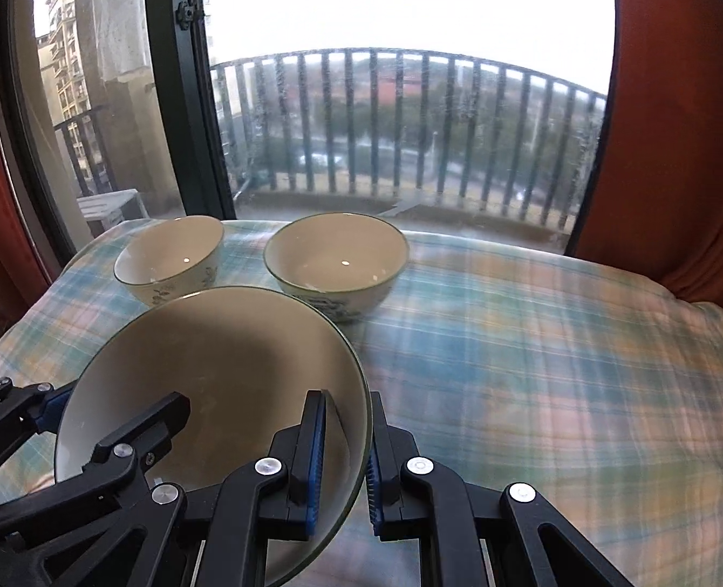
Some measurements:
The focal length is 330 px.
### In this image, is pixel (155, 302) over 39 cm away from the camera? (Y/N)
N

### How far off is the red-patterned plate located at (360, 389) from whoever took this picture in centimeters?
I don't see a red-patterned plate.

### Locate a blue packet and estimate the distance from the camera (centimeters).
I can't tell, because I don't see any blue packet.

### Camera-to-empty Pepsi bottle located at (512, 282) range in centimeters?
This image doesn't seem to have an empty Pepsi bottle in it.

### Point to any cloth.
(559, 379)

